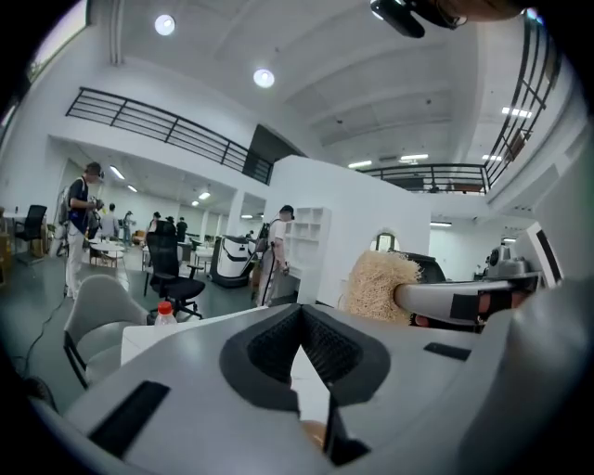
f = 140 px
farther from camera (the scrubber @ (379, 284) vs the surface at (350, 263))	The surface at (350, 263)
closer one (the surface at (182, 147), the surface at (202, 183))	The surface at (182, 147)
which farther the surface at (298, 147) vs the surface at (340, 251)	The surface at (298, 147)
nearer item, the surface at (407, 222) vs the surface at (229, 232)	The surface at (407, 222)
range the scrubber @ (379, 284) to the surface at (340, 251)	2.4 m
